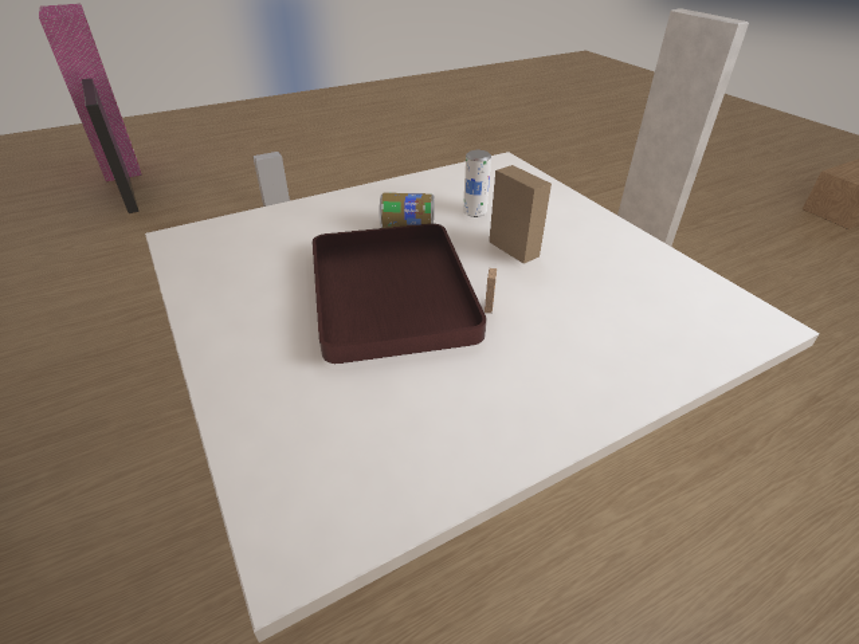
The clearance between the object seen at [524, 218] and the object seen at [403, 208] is 11.8 cm.
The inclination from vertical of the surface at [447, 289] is 90 degrees.
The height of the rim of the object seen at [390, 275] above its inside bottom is 2.8 cm.
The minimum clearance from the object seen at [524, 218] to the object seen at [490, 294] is 14.3 cm.
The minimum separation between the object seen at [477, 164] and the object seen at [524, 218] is 9.1 cm.
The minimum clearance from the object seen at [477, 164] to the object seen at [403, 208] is 7.2 cm.
